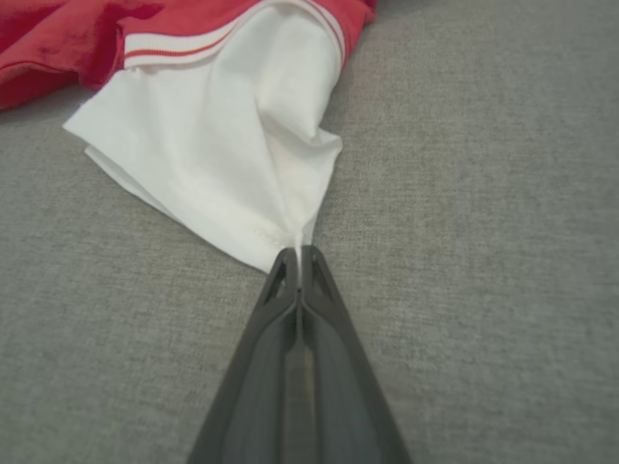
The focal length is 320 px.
Estimate depth: the surface at (x=545, y=267). I need it in millimeters. Tell me briefly.
Answer: 93 mm or so.
Compute the depth of the surface at (x=98, y=296) in camera coordinates. I need it in millimeters. Answer in a sentence.
Answer: It's roughly 101 mm from the lens.
What distance is the surface at (x=365, y=196) from the camera at in millimeters? Answer in a sentence.
Answer: It's about 111 mm away.
If I drew a straight line from the surface at (x=557, y=422) to the surface at (x=552, y=325), how long would it be in millimeters? Tell me briefly.
Answer: ~23 mm
